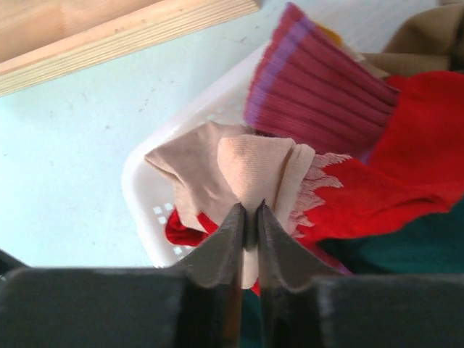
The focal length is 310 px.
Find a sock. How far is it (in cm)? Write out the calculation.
Location: (320, 103)
Opposite edges: (261, 60), (385, 122)
Size in pixels = √((385 - 261)² + (122 - 60)²) = 139 px
True size ≈ 9.4 cm
Distance from the camera = focal length × true size / size in pixels = 310 × 9.4 / 139 = 21.0 cm
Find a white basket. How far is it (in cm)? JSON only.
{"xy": [359, 17], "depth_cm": 23.1}
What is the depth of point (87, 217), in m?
0.434
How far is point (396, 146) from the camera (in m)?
0.207
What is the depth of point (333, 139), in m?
0.215
